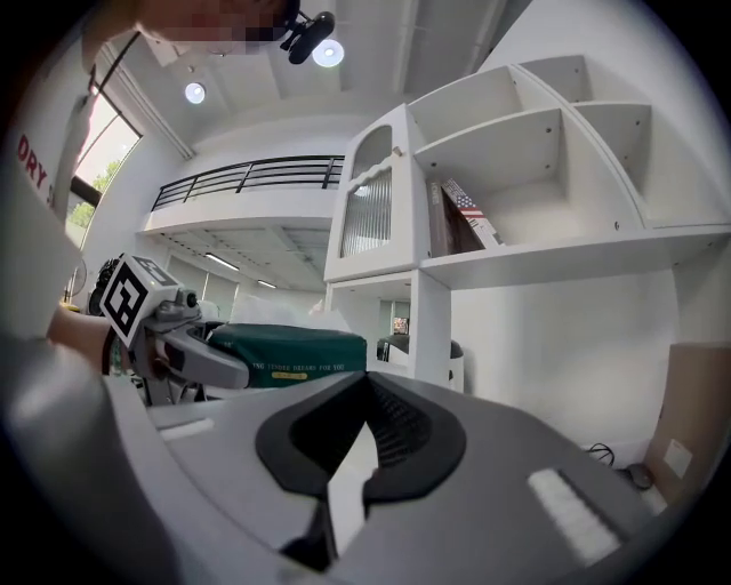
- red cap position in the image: Not in this picture.
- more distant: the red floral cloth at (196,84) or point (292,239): Not visible.
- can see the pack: Yes.
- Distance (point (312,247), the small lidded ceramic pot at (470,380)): No small lidded ceramic pot visible.
